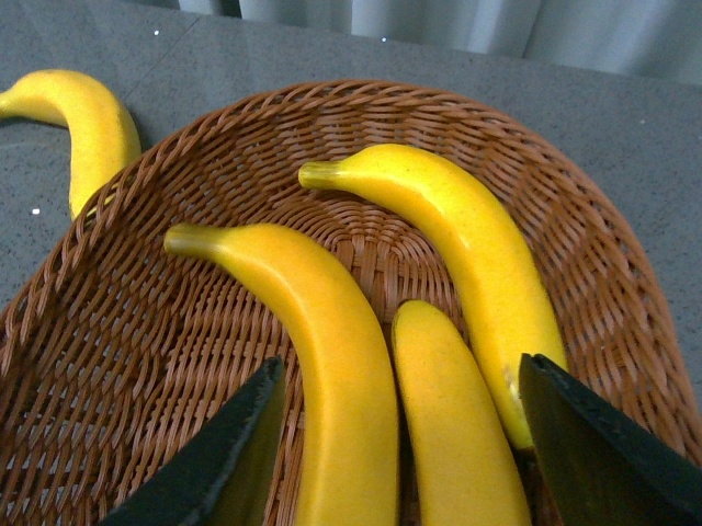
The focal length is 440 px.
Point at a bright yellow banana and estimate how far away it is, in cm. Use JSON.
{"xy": [468, 481], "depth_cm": 15.5}
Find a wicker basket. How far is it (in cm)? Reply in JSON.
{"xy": [129, 340], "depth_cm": 20.4}
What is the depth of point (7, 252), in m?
0.26
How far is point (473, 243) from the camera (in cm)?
21.8
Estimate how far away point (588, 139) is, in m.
0.34
